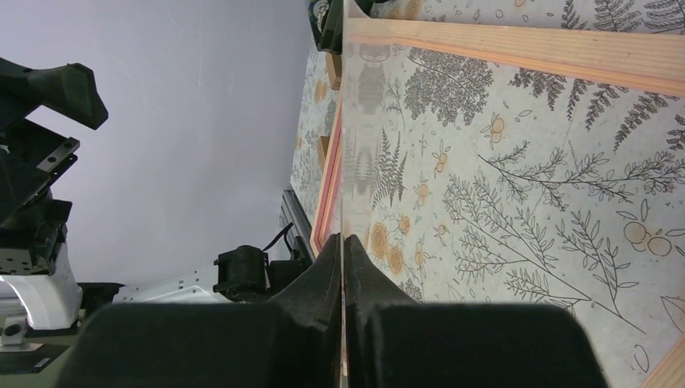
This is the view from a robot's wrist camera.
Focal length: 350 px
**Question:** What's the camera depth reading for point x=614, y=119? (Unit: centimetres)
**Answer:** Around 16.6 cm

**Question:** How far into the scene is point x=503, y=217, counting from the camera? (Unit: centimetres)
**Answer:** Around 22.6 cm

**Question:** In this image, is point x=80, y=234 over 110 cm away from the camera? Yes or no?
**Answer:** No

